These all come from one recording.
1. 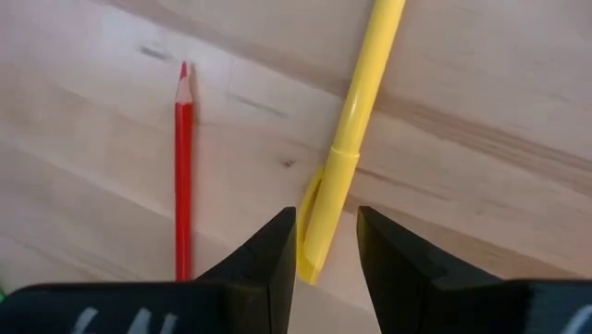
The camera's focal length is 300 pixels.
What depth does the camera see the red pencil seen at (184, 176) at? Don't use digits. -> Fourteen centimetres.
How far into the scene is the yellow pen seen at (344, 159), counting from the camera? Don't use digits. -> Twelve centimetres.
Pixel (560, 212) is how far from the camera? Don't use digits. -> Eleven centimetres.
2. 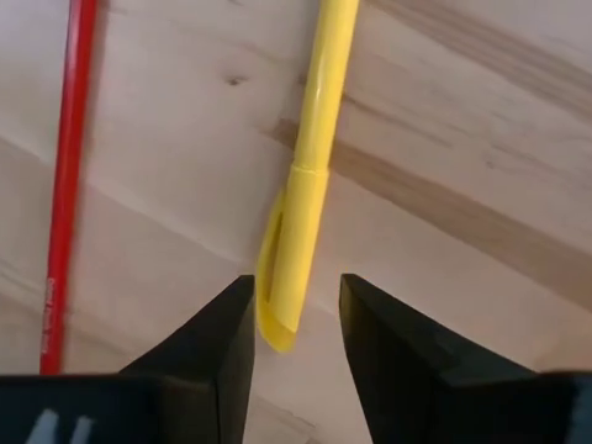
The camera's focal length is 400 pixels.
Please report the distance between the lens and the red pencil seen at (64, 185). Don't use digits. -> Thirteen centimetres.
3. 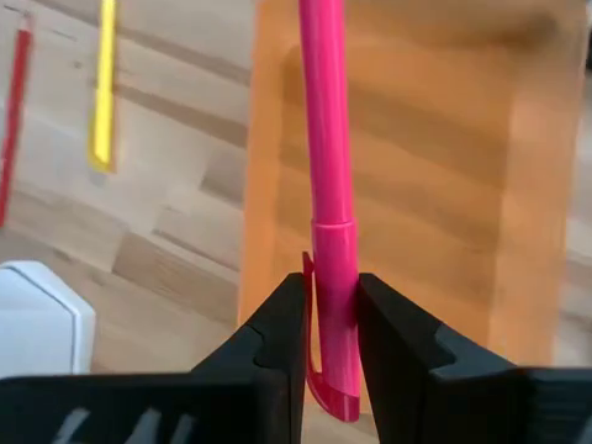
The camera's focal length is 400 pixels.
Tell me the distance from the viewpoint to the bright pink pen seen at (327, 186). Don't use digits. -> Ten centimetres.
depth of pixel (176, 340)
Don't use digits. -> Thirty-two centimetres.
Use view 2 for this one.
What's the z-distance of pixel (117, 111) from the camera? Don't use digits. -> Twelve centimetres.
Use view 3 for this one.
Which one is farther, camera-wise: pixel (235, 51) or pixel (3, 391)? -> Pixel (235, 51).
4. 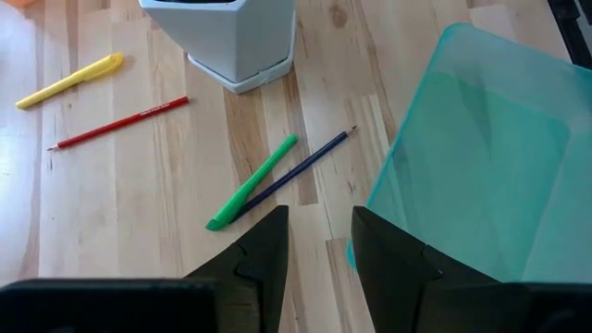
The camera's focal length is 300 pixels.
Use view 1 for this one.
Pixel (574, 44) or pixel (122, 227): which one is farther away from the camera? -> Pixel (122, 227).
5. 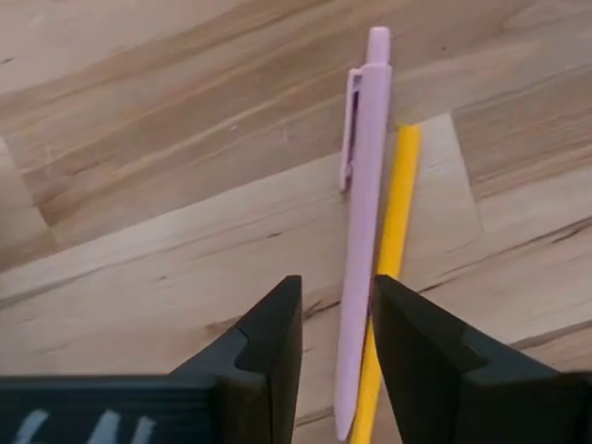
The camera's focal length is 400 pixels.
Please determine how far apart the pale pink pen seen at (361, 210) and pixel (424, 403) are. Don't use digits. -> Seven centimetres.
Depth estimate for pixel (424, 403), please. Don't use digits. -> Seven centimetres.
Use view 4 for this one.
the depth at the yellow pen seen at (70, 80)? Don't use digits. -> Thirty-six centimetres.
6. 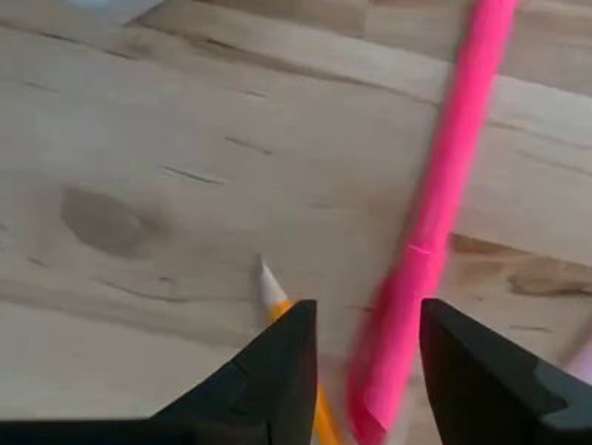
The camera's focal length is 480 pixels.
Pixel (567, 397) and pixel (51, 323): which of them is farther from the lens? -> Pixel (51, 323).
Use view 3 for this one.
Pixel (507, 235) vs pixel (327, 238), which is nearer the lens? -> Pixel (327, 238).
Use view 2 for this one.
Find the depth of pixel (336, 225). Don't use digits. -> Thirteen centimetres.
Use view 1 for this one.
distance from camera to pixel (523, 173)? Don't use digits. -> Eleven centimetres.
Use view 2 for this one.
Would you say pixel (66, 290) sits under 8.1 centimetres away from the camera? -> No.
